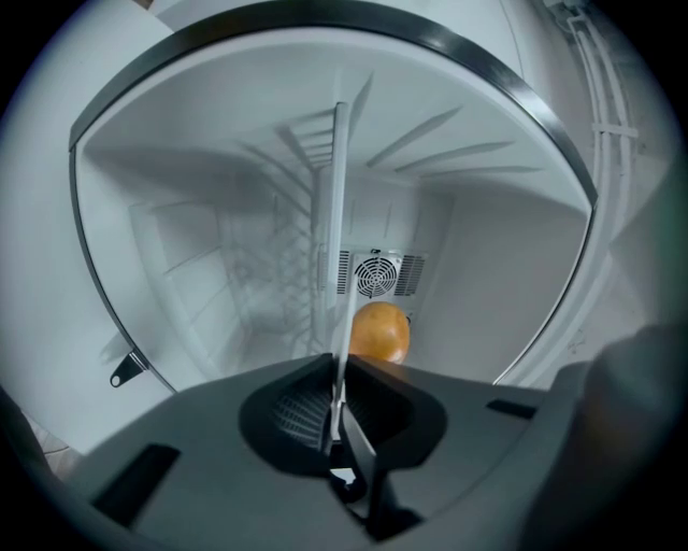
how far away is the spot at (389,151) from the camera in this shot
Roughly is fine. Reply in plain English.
I'd estimate 12 centimetres.

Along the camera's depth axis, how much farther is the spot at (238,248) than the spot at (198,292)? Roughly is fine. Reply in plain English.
8 centimetres.

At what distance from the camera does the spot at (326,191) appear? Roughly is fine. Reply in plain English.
It's about 22 centimetres away.

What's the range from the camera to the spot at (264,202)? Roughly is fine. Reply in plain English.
About 22 centimetres.

